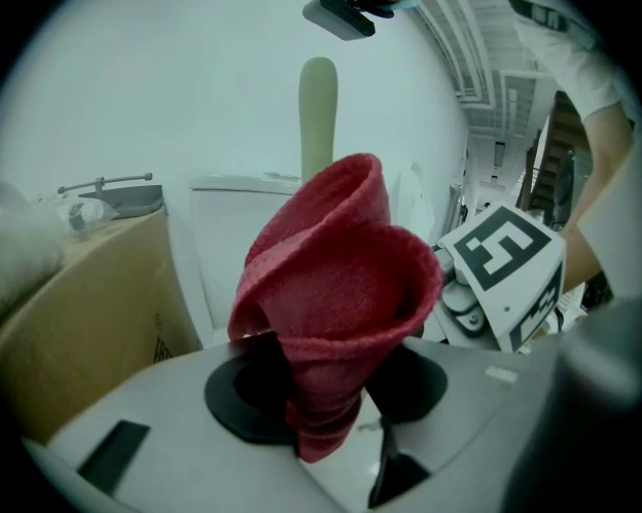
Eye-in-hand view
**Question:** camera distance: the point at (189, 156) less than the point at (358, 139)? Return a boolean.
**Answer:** true

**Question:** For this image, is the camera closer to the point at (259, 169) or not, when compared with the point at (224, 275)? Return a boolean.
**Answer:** false

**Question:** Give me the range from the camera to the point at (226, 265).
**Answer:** Estimated at 28.3 centimetres.

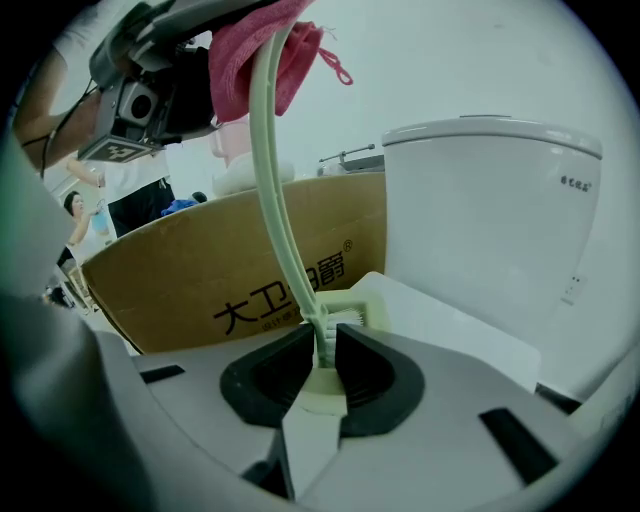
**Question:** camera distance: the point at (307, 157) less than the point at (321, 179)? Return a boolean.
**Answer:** false

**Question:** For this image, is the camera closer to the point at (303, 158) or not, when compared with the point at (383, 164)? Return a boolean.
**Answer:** false

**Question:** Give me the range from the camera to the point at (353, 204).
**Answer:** Estimated at 39.8 centimetres.

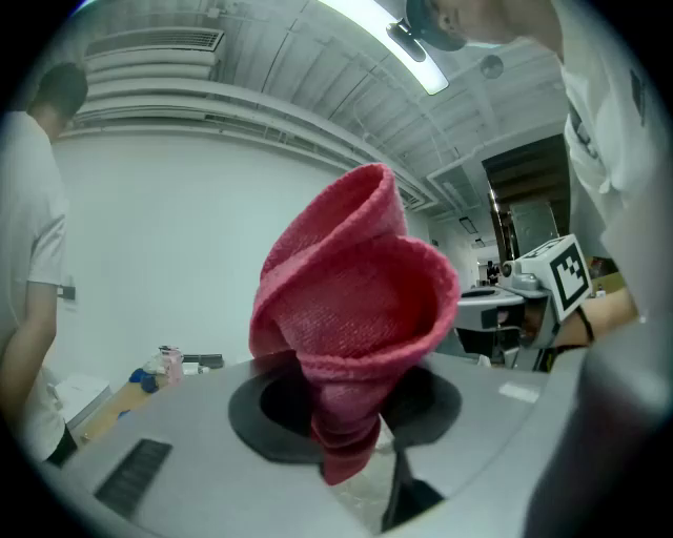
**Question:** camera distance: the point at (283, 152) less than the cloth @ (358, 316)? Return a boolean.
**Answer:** false

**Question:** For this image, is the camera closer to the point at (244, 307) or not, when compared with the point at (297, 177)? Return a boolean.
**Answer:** true

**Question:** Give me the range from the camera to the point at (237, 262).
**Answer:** Estimated at 112.8 centimetres.

